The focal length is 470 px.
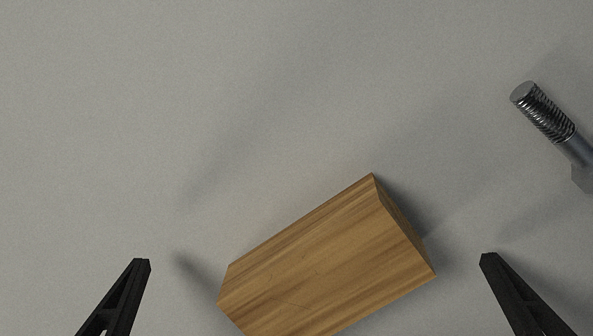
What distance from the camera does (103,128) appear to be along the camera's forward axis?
148 millimetres

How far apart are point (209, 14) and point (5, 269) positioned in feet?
0.392

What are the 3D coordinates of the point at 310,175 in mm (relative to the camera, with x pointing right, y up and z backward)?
(4, -2, -151)

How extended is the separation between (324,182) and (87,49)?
8.3cm

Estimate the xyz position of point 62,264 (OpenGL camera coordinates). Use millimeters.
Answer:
(-84, -35, -168)

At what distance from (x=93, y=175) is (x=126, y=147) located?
0.016 metres

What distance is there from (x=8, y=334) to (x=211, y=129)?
0.391ft

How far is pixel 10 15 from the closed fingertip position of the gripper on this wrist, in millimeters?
118

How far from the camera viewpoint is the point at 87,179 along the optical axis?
0.155m

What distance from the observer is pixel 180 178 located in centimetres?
15.3

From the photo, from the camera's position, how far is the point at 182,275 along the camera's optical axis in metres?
0.167

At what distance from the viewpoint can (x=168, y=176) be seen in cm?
15.3

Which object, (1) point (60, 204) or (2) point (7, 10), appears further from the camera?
(1) point (60, 204)

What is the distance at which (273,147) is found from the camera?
0.148 meters

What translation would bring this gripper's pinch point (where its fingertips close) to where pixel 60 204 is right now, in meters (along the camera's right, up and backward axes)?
(-0.087, 0.018, -0.007)

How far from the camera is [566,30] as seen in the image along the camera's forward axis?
0.430 feet

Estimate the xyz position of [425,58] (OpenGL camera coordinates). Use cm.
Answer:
(3.8, 3.2, -13.6)

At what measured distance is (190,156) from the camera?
150 mm

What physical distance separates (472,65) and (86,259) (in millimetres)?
144

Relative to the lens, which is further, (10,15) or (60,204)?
(60,204)

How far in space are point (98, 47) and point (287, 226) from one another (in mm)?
81

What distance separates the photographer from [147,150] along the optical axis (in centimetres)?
15.0
